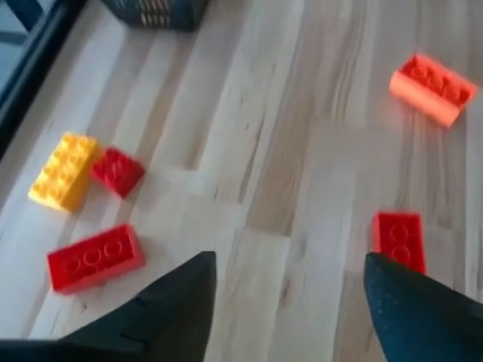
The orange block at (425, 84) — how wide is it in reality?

1.6 in

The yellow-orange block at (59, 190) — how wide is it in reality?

1.4 in

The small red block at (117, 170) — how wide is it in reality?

1.3 in

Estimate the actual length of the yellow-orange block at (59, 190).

2.6 in

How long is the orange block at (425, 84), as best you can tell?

2.5 in

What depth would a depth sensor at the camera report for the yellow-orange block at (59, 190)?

11.8 in

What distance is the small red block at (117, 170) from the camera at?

12.0 in

